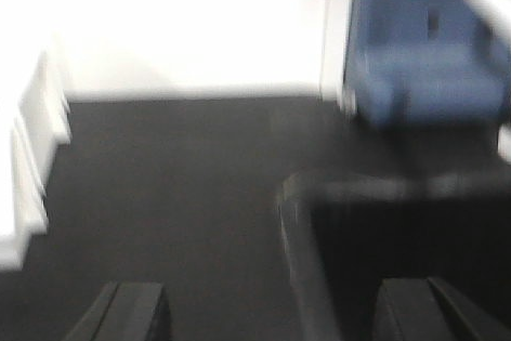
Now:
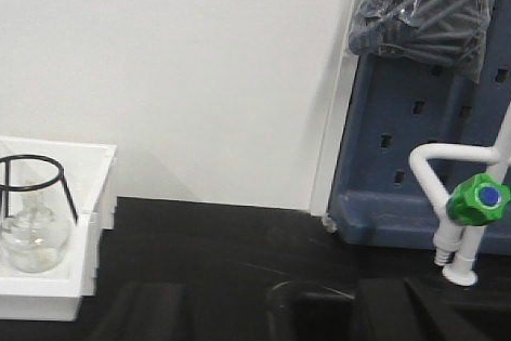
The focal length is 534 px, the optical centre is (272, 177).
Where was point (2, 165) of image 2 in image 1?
out of view
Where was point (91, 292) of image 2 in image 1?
[40, 224]
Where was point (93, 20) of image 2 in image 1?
out of view
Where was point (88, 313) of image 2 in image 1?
[41, 249]
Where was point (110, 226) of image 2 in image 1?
[68, 137]
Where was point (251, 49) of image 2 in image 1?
out of view
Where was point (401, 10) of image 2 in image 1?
out of view
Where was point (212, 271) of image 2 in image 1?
[203, 178]
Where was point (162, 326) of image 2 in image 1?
on the gripper
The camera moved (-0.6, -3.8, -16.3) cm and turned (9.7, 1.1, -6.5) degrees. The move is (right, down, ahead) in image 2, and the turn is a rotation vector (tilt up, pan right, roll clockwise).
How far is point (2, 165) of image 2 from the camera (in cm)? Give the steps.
Match in image 1: out of view, so can't triangulate
Depth by eye ≈ 60.2 cm
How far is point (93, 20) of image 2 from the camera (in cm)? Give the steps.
Match in image 1: out of view, so can't triangulate
Depth by eye ≈ 68.6 cm
